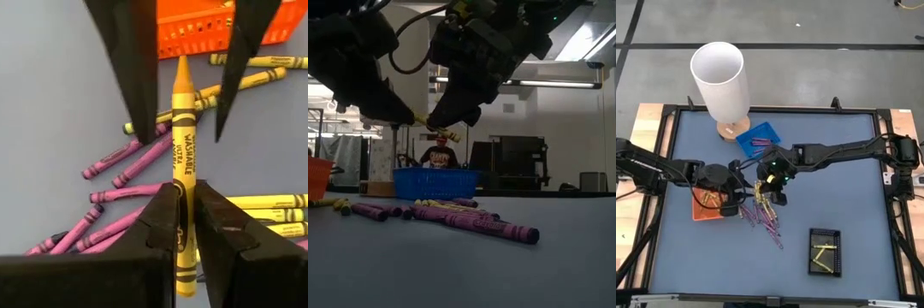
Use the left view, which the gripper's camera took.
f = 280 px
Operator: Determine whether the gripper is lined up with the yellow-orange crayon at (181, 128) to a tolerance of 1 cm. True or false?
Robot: False
